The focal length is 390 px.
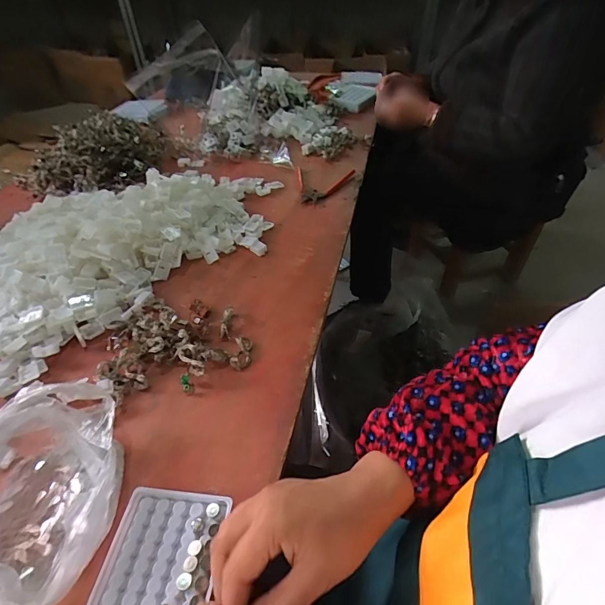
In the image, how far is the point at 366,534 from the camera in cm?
27.4

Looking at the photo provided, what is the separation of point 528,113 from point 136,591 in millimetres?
970

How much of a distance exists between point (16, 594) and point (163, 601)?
0.103 m

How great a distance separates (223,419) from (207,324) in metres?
0.140

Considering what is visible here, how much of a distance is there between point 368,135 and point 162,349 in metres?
0.690

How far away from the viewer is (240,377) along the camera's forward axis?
17.94 inches

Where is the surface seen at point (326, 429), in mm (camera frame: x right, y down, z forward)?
(59, 313, 969)

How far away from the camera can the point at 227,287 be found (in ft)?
1.857

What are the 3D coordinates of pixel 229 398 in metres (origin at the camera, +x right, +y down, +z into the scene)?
(-0.081, 0.106, 0.436)

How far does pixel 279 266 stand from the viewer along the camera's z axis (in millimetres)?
602

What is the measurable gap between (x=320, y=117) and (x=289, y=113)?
0.083 m

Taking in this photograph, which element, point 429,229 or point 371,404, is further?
point 429,229

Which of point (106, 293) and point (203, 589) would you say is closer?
point (203, 589)

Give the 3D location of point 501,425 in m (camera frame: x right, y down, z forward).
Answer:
(0.157, 0.097, 0.310)

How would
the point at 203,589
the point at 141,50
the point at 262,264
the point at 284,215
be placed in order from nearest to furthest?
the point at 203,589 < the point at 262,264 < the point at 284,215 < the point at 141,50

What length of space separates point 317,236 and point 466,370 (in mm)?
361

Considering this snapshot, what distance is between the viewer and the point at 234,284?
571mm

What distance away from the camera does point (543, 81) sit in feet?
2.585

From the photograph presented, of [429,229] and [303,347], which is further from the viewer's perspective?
[429,229]

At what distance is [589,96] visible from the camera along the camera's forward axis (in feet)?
2.672

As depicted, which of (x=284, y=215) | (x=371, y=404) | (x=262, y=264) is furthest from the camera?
(x=371, y=404)

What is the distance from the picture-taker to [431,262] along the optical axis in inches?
53.77

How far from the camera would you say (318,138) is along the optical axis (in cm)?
88.0
